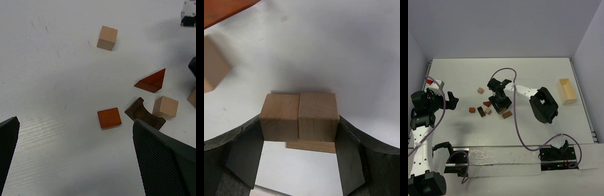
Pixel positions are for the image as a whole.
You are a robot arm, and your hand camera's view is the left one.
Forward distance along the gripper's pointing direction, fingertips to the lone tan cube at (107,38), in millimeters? 233
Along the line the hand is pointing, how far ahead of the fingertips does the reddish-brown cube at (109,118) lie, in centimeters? 10.6
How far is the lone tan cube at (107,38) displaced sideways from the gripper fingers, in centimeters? 4.9 to the right
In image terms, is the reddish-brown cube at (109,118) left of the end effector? no
